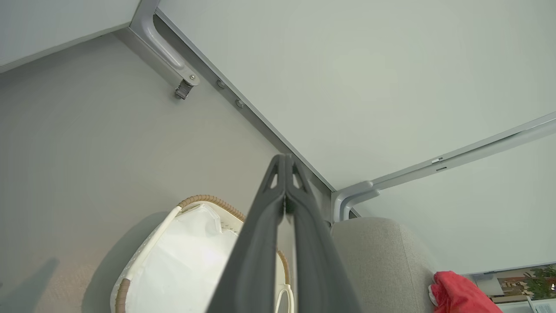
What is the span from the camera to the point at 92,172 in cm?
39.9

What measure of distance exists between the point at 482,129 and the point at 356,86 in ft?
1.375

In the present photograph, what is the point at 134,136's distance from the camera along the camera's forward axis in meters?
0.484

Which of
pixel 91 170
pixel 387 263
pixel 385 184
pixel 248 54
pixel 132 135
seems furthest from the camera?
pixel 385 184

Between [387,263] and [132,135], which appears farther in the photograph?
[387,263]

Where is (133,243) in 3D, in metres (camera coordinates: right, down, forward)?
(-0.282, 0.182, 0.403)

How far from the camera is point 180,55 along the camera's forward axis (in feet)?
2.278

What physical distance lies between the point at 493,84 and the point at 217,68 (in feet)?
2.583

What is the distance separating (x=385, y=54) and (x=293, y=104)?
296 millimetres

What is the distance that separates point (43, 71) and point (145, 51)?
0.254 metres

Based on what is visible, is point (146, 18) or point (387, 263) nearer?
point (146, 18)

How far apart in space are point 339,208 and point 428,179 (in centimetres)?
36.4

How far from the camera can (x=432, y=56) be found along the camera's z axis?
0.531 metres

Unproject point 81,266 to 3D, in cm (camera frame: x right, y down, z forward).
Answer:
(-33.0, 19.5, 33.4)

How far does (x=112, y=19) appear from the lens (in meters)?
0.435

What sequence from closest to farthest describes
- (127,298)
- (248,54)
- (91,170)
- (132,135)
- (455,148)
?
1. (127,298)
2. (91,170)
3. (132,135)
4. (248,54)
5. (455,148)

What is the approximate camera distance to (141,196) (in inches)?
17.60

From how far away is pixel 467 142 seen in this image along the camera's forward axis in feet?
2.218

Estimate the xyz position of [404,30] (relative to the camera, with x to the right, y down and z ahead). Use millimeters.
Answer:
(308, -293, 507)

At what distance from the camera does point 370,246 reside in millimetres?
591

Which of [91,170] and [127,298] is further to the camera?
[91,170]

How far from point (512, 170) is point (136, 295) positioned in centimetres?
111.3

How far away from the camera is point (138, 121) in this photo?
506 mm
